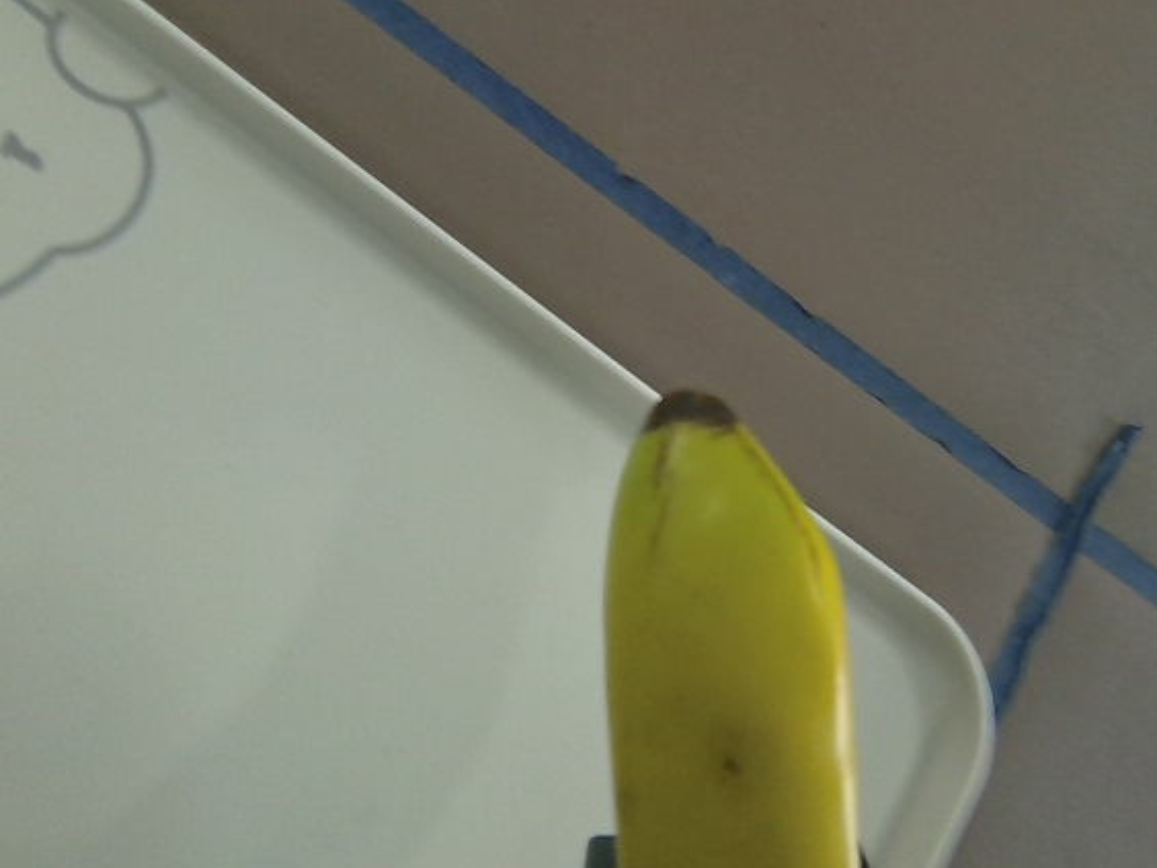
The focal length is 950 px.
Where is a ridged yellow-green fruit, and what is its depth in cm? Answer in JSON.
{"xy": [727, 637], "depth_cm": 11.3}
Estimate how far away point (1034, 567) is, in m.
0.278
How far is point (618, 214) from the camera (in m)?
0.262
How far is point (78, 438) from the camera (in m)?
0.221
